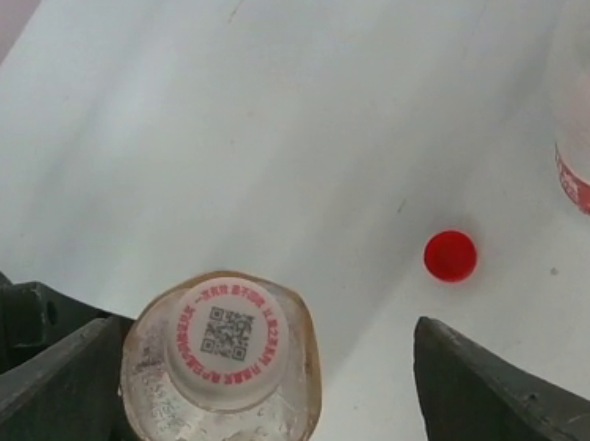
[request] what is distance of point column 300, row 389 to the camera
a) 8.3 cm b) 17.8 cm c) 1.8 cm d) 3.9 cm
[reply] b)
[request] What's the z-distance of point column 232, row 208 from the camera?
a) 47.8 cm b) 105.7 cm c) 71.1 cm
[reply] a)
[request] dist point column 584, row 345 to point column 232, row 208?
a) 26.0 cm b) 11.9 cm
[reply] a)
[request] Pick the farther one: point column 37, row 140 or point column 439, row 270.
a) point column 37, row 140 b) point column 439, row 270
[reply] a)
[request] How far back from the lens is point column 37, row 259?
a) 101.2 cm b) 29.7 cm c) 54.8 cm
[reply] c)
